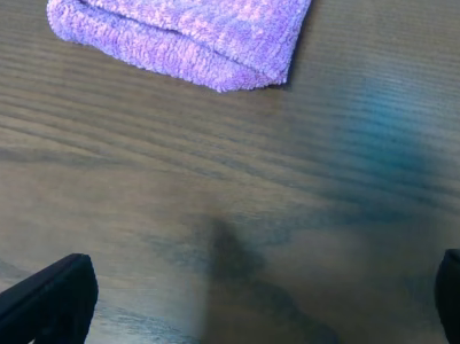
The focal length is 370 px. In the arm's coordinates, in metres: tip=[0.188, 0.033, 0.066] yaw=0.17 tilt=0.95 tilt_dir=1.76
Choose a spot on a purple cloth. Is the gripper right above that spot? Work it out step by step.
Purple cloth: pixel (185, 0)
Spot straight below the gripper: (261, 299)
Offset right in the image ~ -0.044 m
Offset up in the image ~ 0.157 m
Image right, in the arm's axes = (cos(yaw), sin(yaw)) = (cos(0.17), sin(0.17)) = (0.986, 0.169)
Image up, in the arm's axes = (-sin(yaw), cos(yaw)) = (-0.169, 0.986)
Move = offset right * image right + offset up * image up = -0.044 * (0.986, 0.169) + 0.157 * (-0.169, 0.986) = (-0.070, 0.147) m
New position = tip + move = (0.188, 0.033) + (-0.070, 0.147) = (0.118, 0.180) m
Length of the move = sqrt((-0.070)**2 + 0.147**2) = 0.163 m
Lined up (within 0.02 m)? 0.163 >= 0.02, so no
